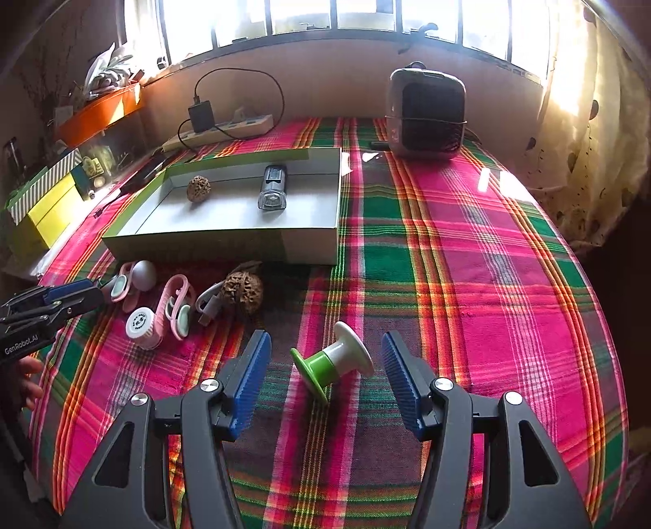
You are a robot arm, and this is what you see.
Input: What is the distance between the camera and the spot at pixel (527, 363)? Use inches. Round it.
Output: 5 inches
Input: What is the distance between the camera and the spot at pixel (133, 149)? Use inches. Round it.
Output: 18 inches
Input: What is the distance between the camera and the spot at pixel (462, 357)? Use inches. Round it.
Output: 5 inches
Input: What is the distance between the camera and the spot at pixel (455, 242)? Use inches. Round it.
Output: 8 inches
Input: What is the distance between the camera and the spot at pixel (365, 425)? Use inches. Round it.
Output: 4 inches
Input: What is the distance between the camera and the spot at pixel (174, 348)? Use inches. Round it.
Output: 6 inches
